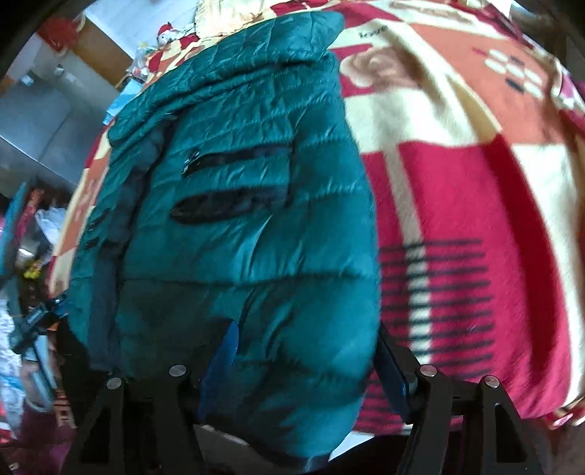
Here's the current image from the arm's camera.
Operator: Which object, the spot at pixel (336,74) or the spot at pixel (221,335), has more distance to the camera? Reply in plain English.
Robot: My answer is the spot at pixel (336,74).
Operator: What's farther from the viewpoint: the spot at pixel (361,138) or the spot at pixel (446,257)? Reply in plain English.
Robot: That would be the spot at pixel (361,138).
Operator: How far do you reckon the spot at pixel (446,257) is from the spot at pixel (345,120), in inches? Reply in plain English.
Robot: It comes to 4.5 inches.
